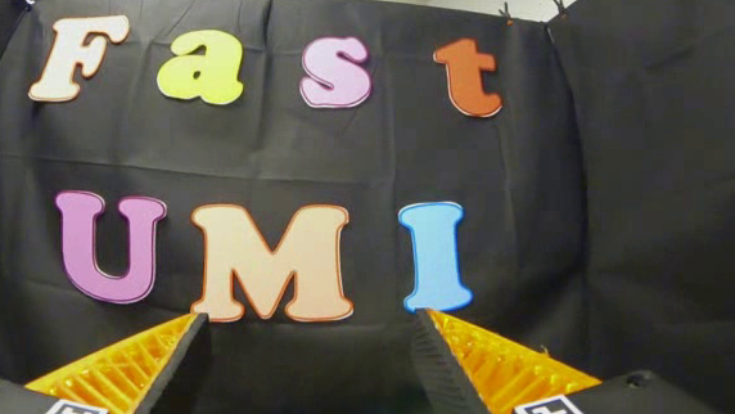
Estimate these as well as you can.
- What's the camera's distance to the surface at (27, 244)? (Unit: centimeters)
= 78.0
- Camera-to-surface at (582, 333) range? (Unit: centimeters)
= 97.8
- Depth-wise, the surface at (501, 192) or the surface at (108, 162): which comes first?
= surface at (108, 162)
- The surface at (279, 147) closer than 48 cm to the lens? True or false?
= False.
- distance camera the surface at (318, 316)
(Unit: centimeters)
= 90.1
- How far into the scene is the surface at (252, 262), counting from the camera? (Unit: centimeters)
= 90.0
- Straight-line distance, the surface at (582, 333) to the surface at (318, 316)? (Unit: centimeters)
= 69.7
